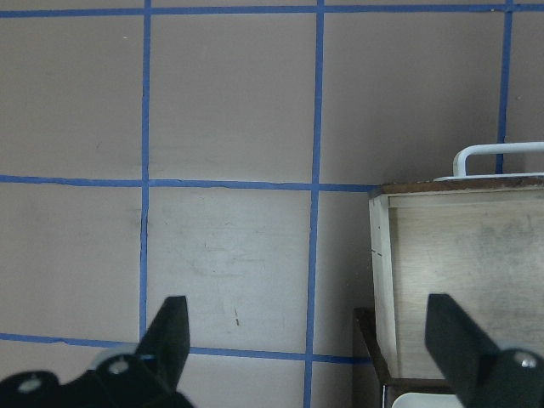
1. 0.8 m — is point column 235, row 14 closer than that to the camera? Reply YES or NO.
YES.
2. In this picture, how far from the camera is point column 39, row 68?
Roughly 56.5 cm.
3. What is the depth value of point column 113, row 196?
Roughly 56.4 cm.
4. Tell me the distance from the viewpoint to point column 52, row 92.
Roughly 56.5 cm.
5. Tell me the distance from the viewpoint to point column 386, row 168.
Roughly 53.0 cm.
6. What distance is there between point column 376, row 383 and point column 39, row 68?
Roughly 59.5 cm.
